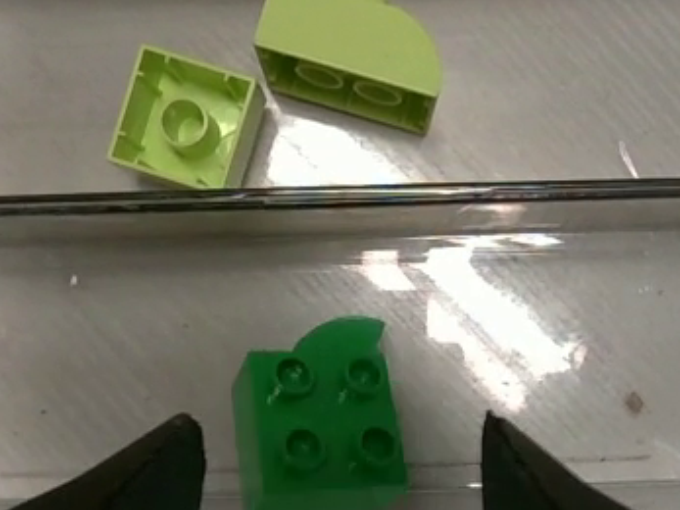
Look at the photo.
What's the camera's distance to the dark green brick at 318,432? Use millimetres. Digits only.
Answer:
168
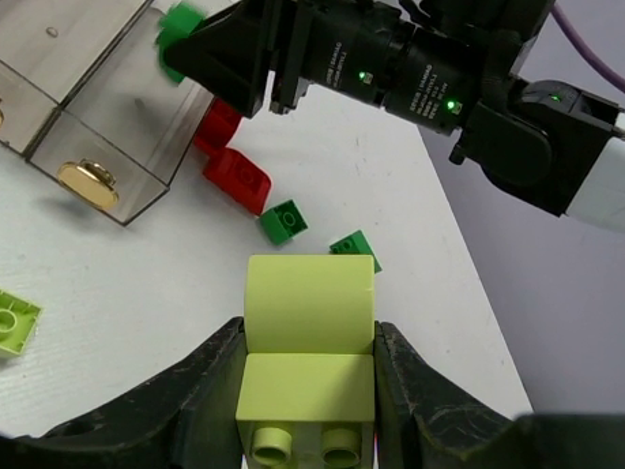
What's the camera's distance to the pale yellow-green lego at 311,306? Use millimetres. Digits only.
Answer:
130
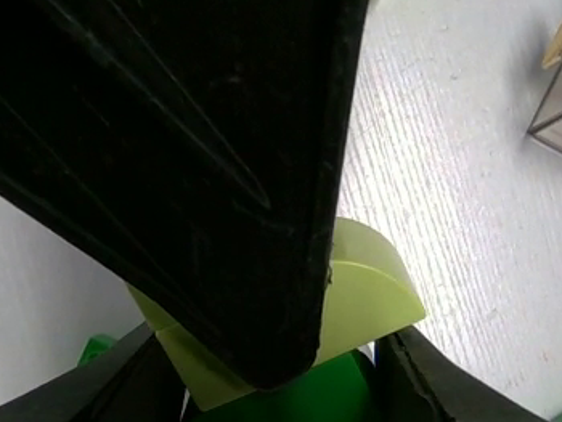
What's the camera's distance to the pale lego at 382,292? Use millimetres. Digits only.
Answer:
113
